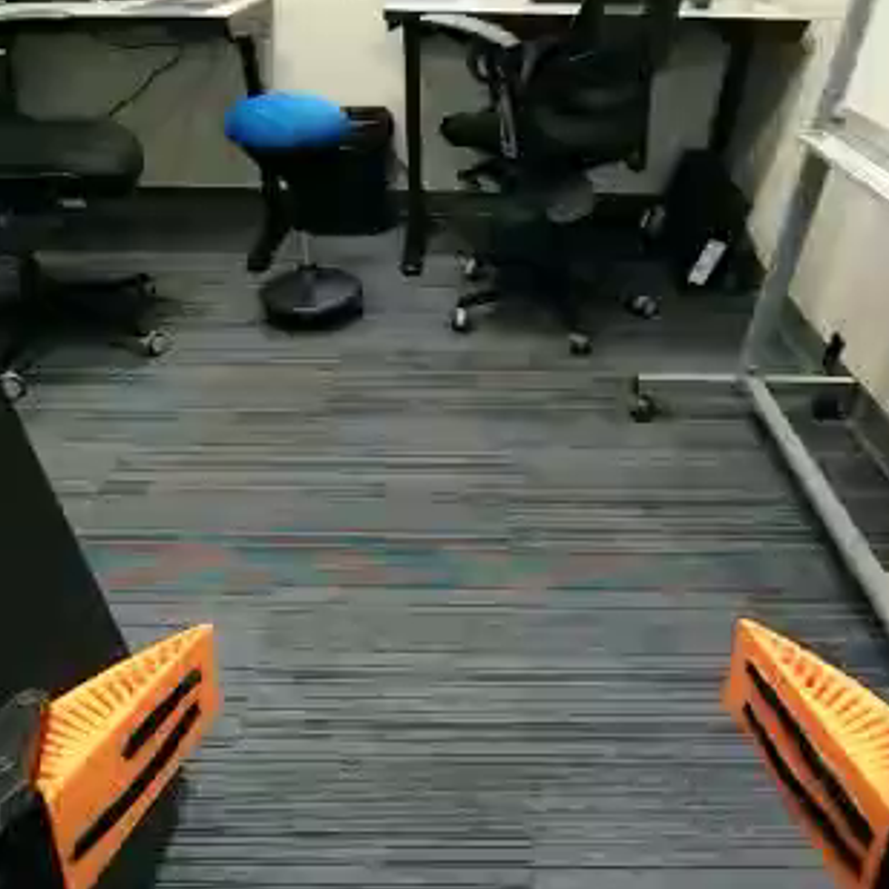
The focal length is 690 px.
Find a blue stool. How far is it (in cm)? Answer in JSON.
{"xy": [294, 133], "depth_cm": 173.0}
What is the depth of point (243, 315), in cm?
219.0
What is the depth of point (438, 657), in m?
1.202
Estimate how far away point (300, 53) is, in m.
2.498
